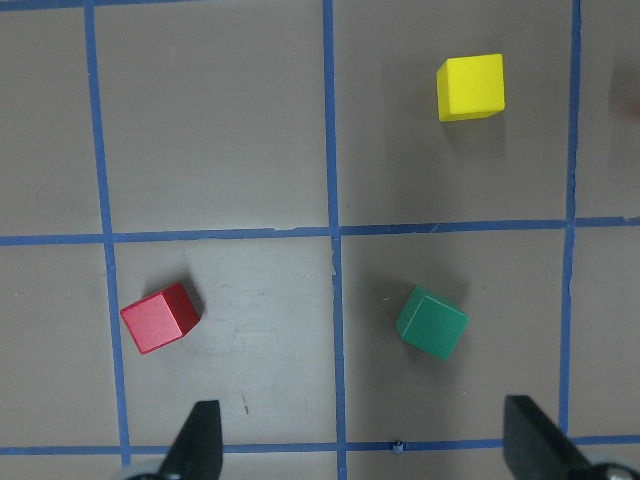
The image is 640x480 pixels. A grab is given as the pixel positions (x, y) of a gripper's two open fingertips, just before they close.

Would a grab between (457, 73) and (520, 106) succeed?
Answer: No

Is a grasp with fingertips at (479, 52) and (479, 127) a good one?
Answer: Yes

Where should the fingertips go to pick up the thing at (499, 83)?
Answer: [[472, 125], [478, 54]]

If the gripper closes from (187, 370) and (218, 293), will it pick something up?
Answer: No

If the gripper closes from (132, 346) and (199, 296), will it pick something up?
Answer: Yes

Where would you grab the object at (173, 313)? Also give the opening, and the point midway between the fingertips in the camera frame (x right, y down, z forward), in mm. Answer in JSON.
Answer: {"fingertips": [[148, 281], [180, 346]], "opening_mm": 74, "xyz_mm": [-162, 74, 475]}

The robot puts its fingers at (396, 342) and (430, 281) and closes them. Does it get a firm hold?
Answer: Yes

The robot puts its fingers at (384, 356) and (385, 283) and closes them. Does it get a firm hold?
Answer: No

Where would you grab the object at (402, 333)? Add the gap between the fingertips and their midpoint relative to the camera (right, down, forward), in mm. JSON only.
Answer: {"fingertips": [[390, 298], [464, 343]], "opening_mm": 89, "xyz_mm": [107, 81, 473]}

